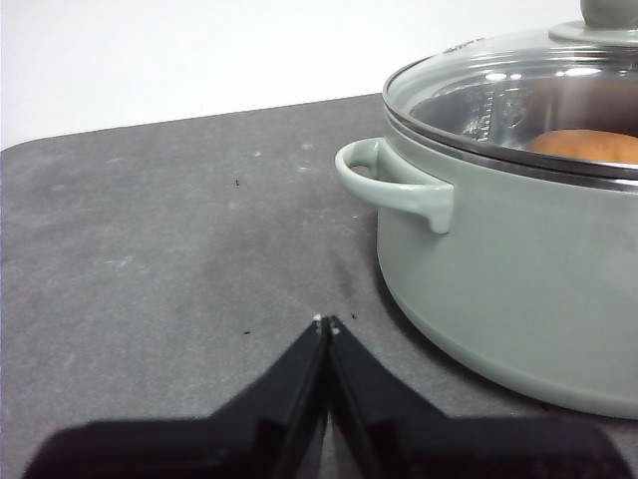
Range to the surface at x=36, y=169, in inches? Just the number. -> 23.4
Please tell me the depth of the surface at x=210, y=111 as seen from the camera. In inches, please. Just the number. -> 29.2
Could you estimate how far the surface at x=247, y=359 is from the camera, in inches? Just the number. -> 11.1
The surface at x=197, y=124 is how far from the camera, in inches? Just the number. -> 27.3
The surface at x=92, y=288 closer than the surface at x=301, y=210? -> yes
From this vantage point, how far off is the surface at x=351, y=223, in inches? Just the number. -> 16.1
